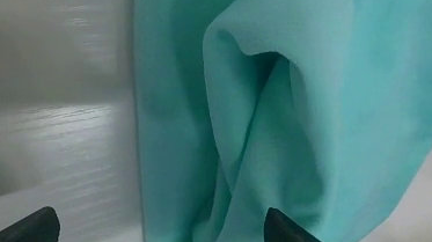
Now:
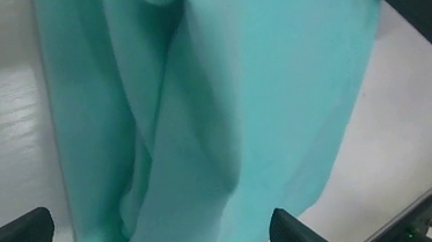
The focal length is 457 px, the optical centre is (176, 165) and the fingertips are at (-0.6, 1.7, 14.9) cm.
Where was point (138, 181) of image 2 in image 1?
[216, 214]
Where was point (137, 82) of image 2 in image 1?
[226, 124]
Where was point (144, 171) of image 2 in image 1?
[222, 206]
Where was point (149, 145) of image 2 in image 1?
[231, 181]
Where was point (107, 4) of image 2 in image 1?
[205, 54]
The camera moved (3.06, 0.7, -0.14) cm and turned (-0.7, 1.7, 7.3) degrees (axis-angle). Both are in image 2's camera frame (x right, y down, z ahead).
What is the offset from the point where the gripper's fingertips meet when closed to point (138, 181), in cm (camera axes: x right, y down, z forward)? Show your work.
Same point in image 1: (216, 214)
Lens distortion: small
With the camera's turn undone = (216, 214) rotated by (0.7, -1.7, -7.3) degrees = (208, 204)
Shift in x = 208 - 138 = 70 px
Pixels from centre = 208 - 176 = 32 px
Depth = (focal length * move right - pixels from centre * move ahead) / shift = (457 * 3.06 - 32 * (-0.14)) / 70 = (1398.42 - (-4.48)) / 70 = 1402.9 / 70 = 20.0 cm
Right of the camera = (x - centre x) * depth / focal length = (138 - 176) * 20.0 / 457 = -1.7 cm
Down from the camera = (y - centre y) * depth / focal length = (181 - 165) * 20.0 / 457 = 0.7 cm
Offset = (right, down, depth) - fingertips = (-1.7, 0.7, 20.0) - (-0.6, 1.7, 14.9) = (-1.1, -1.0, 5.1) cm
Between the fingers? no
